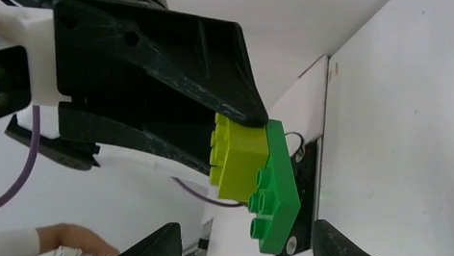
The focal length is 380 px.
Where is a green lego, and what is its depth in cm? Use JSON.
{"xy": [276, 205], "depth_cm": 15.0}
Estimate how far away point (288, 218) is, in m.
0.153
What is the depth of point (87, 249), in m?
1.071
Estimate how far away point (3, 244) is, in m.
1.071
